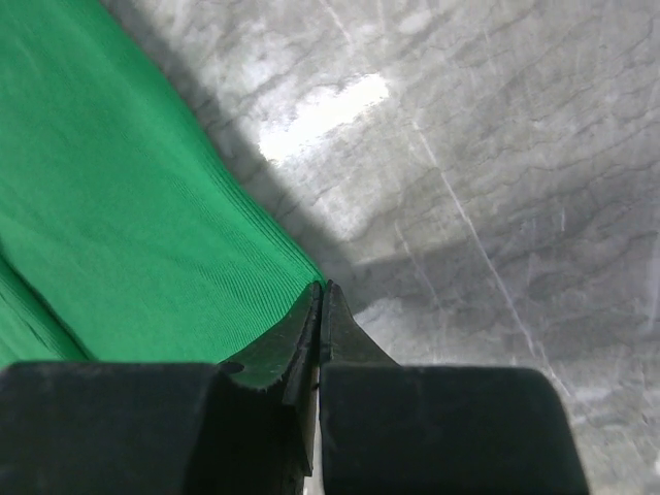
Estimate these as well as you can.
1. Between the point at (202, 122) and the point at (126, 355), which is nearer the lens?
The point at (202, 122)
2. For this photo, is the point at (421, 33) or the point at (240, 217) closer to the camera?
The point at (421, 33)
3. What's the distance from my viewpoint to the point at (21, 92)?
18.0 cm
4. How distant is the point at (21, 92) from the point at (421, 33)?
17.8 cm
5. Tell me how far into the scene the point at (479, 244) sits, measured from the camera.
13.5 cm
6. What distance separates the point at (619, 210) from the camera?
11.7 cm
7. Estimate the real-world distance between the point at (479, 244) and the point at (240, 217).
9.0 cm
